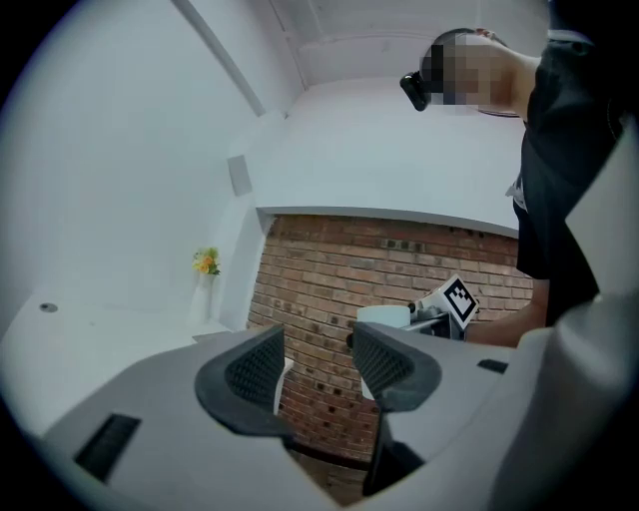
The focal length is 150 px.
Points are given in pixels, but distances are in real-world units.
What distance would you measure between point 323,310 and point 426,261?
1.726 ft

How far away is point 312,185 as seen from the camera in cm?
72.4

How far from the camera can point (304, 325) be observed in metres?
0.686

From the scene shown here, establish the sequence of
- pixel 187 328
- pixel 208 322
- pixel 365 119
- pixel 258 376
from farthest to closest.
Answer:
pixel 365 119 → pixel 208 322 → pixel 187 328 → pixel 258 376

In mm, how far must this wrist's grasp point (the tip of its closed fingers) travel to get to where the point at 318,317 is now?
618

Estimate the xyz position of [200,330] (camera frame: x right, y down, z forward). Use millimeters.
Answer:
(-482, 312, 485)

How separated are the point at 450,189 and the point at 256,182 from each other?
3.239 ft

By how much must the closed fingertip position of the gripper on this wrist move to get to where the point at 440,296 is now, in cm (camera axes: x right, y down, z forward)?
(15.3, 0.2, 5.3)

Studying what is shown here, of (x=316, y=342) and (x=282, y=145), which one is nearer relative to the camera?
(x=316, y=342)

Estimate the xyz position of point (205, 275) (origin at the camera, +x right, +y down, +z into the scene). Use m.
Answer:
(-0.490, 0.093, 0.562)

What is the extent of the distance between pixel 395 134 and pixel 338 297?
0.959 m

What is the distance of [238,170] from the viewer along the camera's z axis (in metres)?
0.703

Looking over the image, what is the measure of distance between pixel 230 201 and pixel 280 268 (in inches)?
19.20

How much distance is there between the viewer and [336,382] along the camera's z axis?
56.9 centimetres

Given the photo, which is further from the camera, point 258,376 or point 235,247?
point 235,247

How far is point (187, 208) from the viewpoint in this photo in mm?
556

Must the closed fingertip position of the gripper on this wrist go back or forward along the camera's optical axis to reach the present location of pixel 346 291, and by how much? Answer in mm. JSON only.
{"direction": "forward", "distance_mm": 564}

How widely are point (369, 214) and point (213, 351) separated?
710 millimetres

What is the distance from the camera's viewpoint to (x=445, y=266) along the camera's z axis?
0.567 meters

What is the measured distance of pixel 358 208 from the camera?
2.091ft

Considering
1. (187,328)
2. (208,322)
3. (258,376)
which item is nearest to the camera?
(258,376)

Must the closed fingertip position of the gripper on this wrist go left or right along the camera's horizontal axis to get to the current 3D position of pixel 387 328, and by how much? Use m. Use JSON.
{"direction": "right", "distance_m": 0.030}

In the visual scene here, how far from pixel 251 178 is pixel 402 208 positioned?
76.9cm

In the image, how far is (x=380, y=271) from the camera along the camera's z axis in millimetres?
652

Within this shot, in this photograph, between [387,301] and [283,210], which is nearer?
[387,301]

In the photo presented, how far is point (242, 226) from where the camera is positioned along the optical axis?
731 millimetres

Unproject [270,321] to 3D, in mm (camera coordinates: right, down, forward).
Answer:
(-255, 357, 741)
